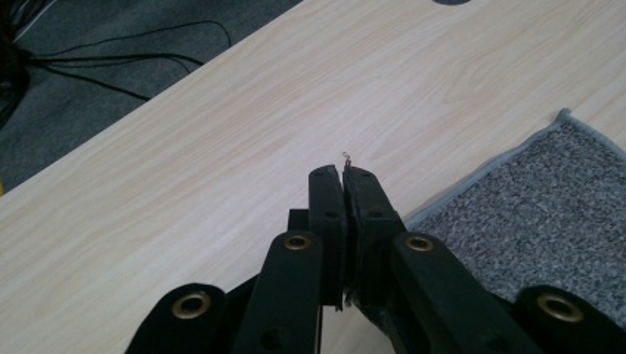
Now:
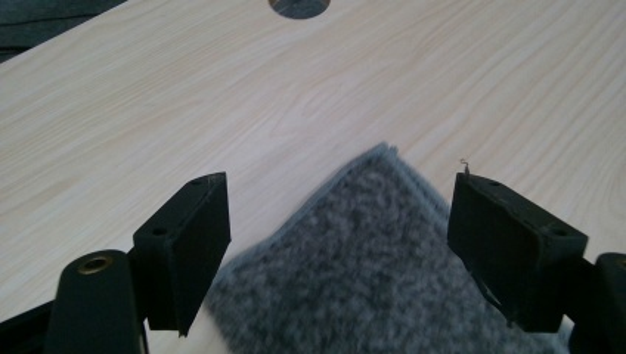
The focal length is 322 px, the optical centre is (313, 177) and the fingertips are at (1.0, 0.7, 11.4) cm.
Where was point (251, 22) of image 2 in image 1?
[412, 10]
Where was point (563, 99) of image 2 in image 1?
out of view
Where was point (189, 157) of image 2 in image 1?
[378, 118]
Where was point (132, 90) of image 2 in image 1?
[322, 69]
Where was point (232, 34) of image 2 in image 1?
[397, 21]
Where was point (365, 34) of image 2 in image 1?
[518, 14]
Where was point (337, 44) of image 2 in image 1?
[492, 24]
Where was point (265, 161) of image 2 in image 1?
[442, 122]
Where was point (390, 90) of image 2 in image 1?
[549, 61]
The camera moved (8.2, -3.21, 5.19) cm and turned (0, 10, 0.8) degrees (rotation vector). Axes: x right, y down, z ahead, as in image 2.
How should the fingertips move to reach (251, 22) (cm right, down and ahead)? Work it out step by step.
Match in image 1: (412, 10)
Lens distortion: small
Corrected for the turn = (412, 10) rotated by (0, -10, -0.8) degrees = (351, 15)
Disparity in x = 351 - 251 = 100 px
Pixels from centre = 351 - 313 = 38 px
Depth = (focal length * move right - pixels from centre * move ahead) / disparity = (322 * 8.2 - 38 * 5.19) / 100 = (2640.4 - 197.22) / 100 = 2443.18 / 100 = 24.4 cm
Right of the camera = (x - centre x) * depth / focal length = (251 - 313) * 24.4 / 322 = -4.7 cm
Down from the camera = (y - centre y) * depth / focal length = (22 - 177) * 24.4 / 322 = -11.7 cm
Offset = (right, down, depth) - fingertips = (-4.7, -11.7, 24.4) - (1.0, 0.7, 11.4) = (-5.7, -12.4, 13.0) cm
Between the fingers? no
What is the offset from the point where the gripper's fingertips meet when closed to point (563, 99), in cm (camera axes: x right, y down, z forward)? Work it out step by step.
Match in image 1: out of view, so can't triangulate
Depth by eye: about 22.3 cm
Right of the camera: about 17.6 cm
Down from the camera: about -5.5 cm
Offset = (right, down, depth) - fingertips = (17.6, -5.5, 22.3) - (1.0, 0.7, 11.4) = (16.6, -6.2, 10.9) cm
Between the fingers? no
